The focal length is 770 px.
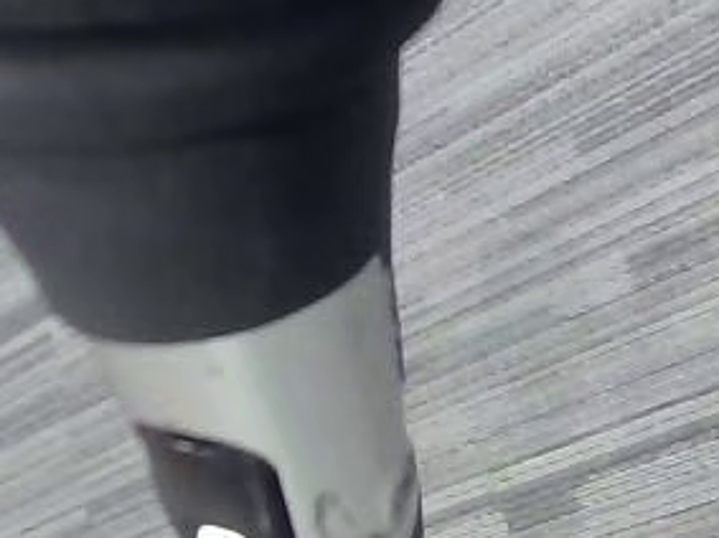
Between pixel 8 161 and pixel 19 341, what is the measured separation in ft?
3.391

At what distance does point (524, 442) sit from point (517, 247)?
0.513 feet

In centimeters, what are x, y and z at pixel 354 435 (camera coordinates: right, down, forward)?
(0.0, 1.5, 7.3)

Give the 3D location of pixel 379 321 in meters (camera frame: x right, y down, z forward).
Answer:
(0.002, 0.005, 0.071)

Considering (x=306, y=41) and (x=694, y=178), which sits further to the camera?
(x=694, y=178)

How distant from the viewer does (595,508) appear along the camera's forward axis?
58.7 cm

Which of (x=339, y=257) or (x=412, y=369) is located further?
(x=412, y=369)

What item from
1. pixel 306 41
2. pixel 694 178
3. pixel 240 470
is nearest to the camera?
pixel 306 41

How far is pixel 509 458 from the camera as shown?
631 mm

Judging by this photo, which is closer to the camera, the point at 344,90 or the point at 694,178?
the point at 344,90

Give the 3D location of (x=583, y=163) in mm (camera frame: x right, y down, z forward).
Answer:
(181, -85, 602)

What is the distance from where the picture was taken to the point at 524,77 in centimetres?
63.7

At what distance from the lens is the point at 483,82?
662 mm

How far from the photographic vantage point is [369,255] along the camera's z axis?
66 millimetres

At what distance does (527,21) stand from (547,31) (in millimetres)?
22

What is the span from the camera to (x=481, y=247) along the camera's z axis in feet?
2.145

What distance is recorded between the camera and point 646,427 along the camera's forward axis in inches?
22.26

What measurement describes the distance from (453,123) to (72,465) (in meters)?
0.579

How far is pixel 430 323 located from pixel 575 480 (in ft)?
0.578

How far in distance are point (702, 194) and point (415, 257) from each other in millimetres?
259

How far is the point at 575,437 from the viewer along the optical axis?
23.59 inches

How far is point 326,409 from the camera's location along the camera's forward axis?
7.0 centimetres

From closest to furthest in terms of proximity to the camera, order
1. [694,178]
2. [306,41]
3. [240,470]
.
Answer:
1. [306,41]
2. [240,470]
3. [694,178]
